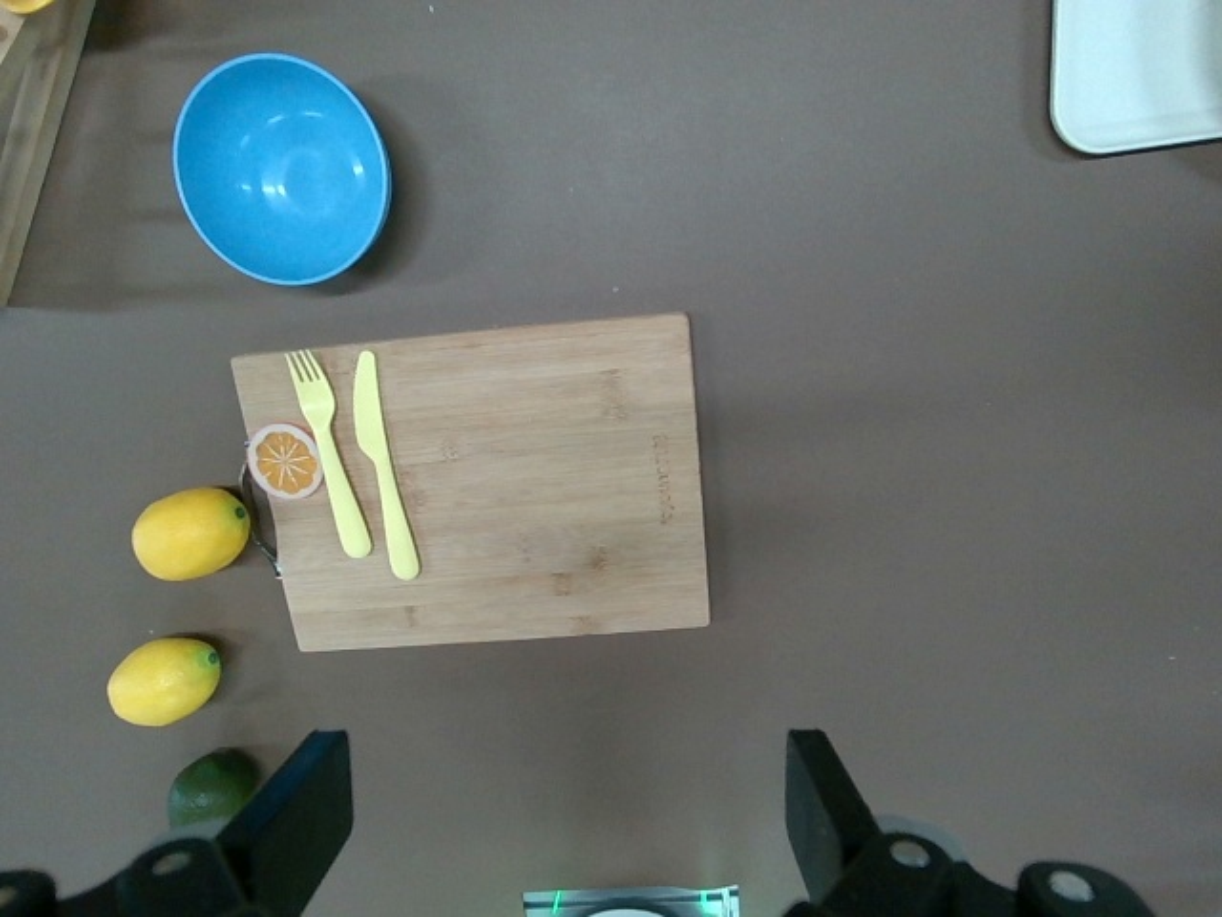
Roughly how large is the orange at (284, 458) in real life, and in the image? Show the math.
True span ≈ 5.5 cm
Edge pixels: (284, 425), (284, 497)
Span in the image = 497 - 425 = 72 px
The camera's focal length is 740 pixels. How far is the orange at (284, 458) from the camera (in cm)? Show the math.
Depth = focal length × true span / span in the image = 740 × 5.5 / 72 = 56.5 cm
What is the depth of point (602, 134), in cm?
49.3
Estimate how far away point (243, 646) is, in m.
0.61
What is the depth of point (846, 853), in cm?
11.2
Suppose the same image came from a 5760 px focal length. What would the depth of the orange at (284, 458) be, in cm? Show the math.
Depth = focal length × true span / span in the image = 5760 × 5.5 / 72 = 440.0 cm
